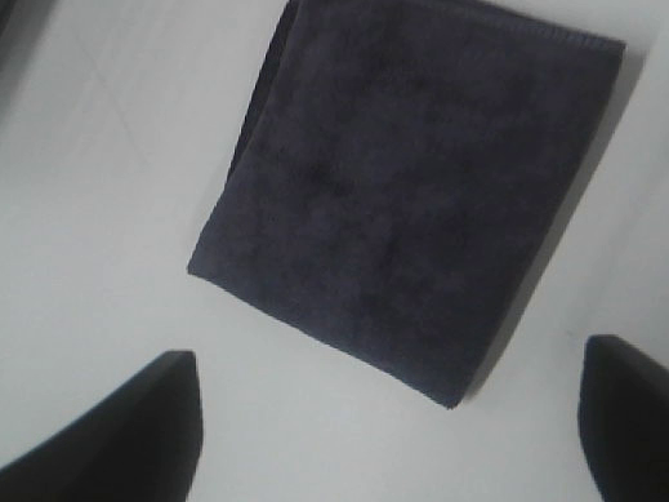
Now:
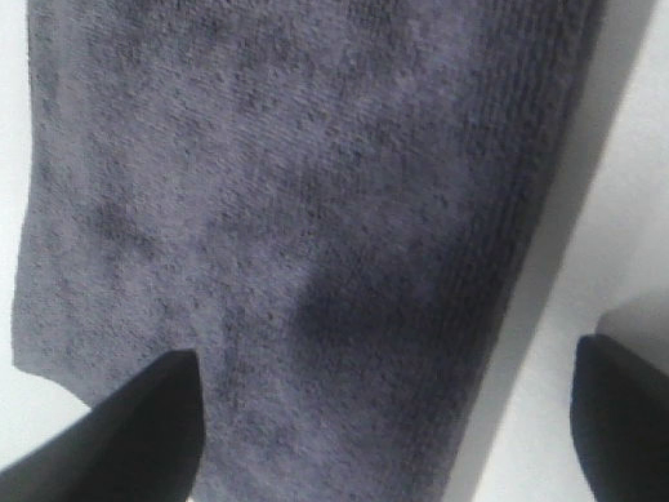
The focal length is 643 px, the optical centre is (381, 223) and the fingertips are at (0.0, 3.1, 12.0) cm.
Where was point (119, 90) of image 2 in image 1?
[347, 105]
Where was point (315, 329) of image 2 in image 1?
[453, 227]
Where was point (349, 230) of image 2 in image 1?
[482, 180]
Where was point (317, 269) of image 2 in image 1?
[460, 197]
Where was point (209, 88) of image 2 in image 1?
[409, 110]
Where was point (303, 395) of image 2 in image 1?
[438, 263]
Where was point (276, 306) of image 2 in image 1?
[429, 218]
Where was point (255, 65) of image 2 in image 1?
[441, 102]
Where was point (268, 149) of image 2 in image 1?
[441, 140]
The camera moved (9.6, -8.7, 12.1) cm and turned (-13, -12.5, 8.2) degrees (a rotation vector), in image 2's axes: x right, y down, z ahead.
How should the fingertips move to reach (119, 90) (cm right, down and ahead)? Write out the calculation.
Match in image 1: (347, 105)
Lens distortion: small
With the camera's turn undone = (347, 105) rotated by (13, 12.5, -8.2) degrees = (462, -61)
Shift in x = 462 - 119 = 343 px
Pixels from centre = 462 - 381 = 81 px
Depth = (focal length · move right - pixels from centre · move ahead) / shift = (643 · 9.6 - 81 · 12.1) / 343 = (6172.8 - 980.1) / 343 = 5192.7 / 343 = 15.1 cm
Right of the camera = (x - centre x) · depth / focal length = (119 - 381) · 15.1 / 643 = -6.2 cm
Down from the camera = (y - centre y) · depth / focal length = (90 - 223) · 15.1 / 643 = -3.1 cm
From the fingertips = (right, down, depth) - fingertips = (-6.2, -3.1, 15.1) - (0.0, 3.1, 12.0) = (-6.2, -6.2, 3.1) cm
Would the fingertips close on that exact spot? no
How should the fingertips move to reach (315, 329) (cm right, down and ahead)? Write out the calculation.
Match in image 1: (453, 227)
Lens distortion: small
With the camera's turn undone = (453, 227) rotated by (13, 12.5, -8.2) degrees = (594, 53)
Shift in x = 594 - 315 = 279 px
Pixels from centre = 594 - 381 = 213 px
Depth = (focal length · move right - pixels from centre · move ahead) / shift = (643 · 9.6 - 213 · 12.1) / 279 = (6172.8 - 2577.3) / 279 = 3595.5 / 279 = 12.9 cm
Right of the camera = (x - centre x) · depth / focal length = (315 - 381) · 12.9 / 643 = -1.3 cm
Down from the camera = (y - centre y) · depth / focal length = (329 - 223) · 12.9 / 643 = 2.1 cm
From the fingertips = (right, down, depth) - fingertips = (-1.3, 2.1, 12.9) - (0.0, 3.1, 12.0) = (-1.3, -1.0, 0.9) cm
Would the fingertips close on that exact spot? maybe
